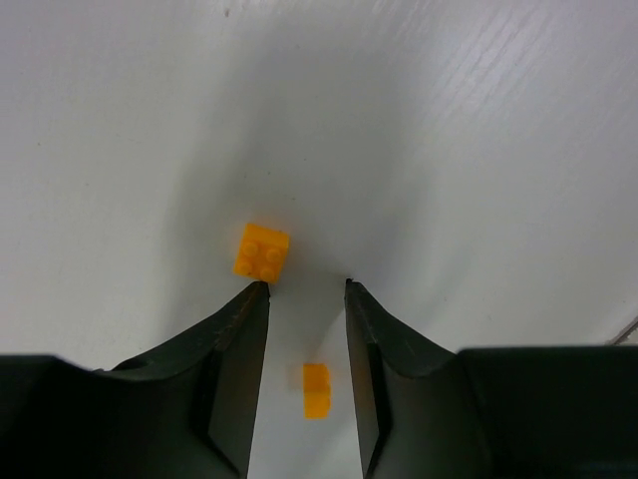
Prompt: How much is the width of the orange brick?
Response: 1.6 centimetres

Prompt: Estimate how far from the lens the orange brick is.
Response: 13.6 centimetres

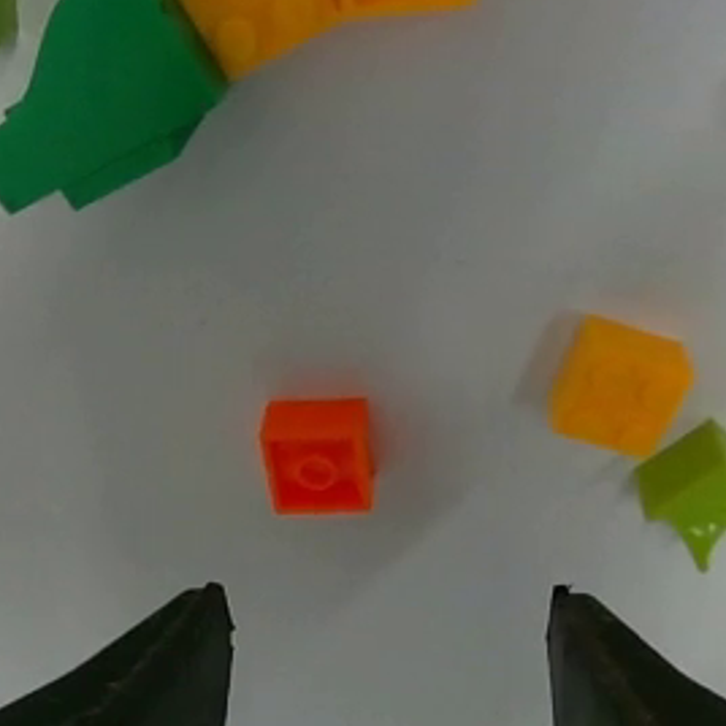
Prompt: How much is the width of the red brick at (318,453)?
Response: 1.7 centimetres

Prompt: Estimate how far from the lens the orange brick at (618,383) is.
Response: 15.3 centimetres

